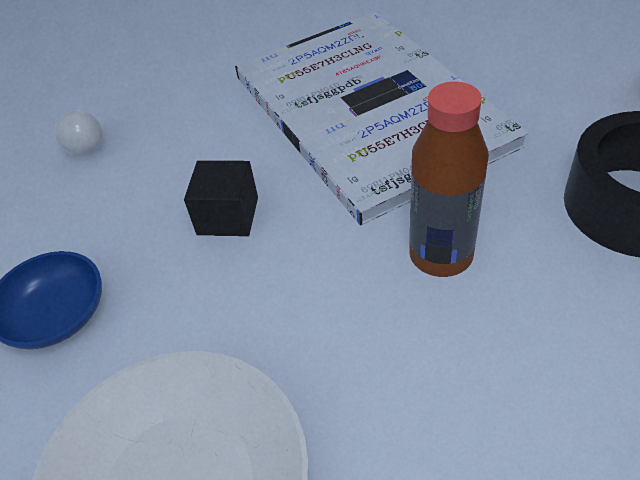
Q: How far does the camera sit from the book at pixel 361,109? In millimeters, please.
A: 561
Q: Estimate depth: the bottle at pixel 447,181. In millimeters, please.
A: 382
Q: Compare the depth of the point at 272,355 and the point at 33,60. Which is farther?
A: point at 33,60
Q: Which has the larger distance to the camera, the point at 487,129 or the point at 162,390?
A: point at 487,129
